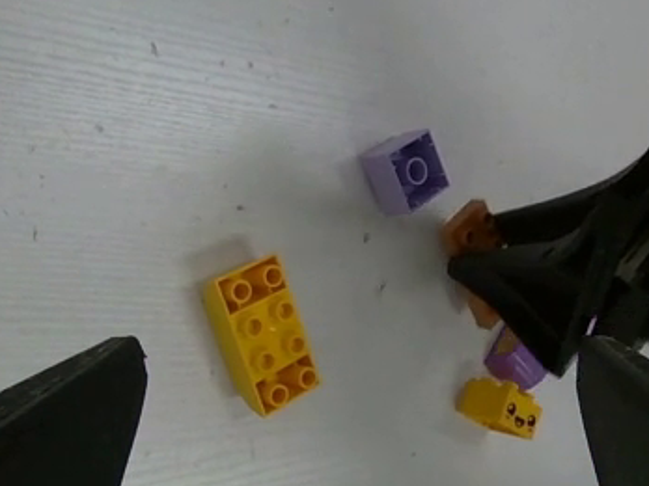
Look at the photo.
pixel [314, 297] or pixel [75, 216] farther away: Pixel [314, 297].
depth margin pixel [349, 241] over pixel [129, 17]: 2.4 in.
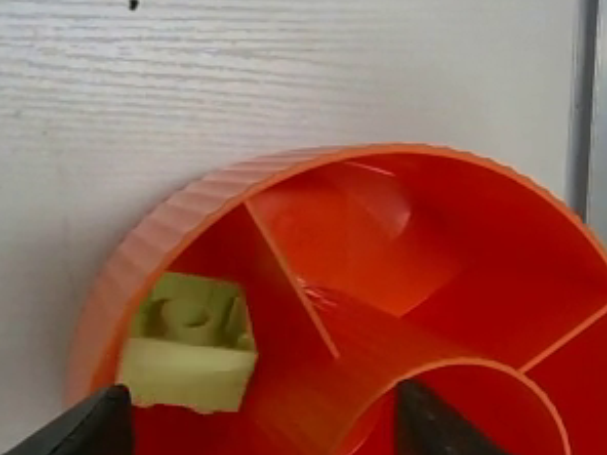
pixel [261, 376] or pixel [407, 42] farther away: Pixel [407, 42].
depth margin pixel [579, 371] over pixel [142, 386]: 1.7 in.
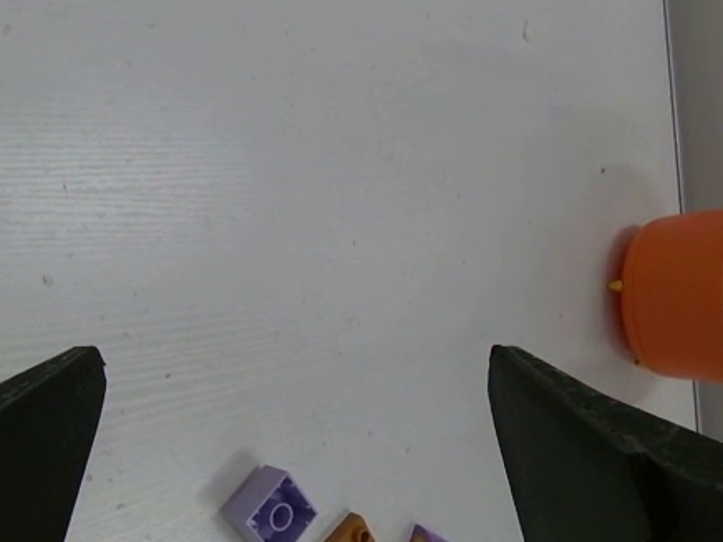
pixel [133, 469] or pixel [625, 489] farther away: Pixel [133, 469].
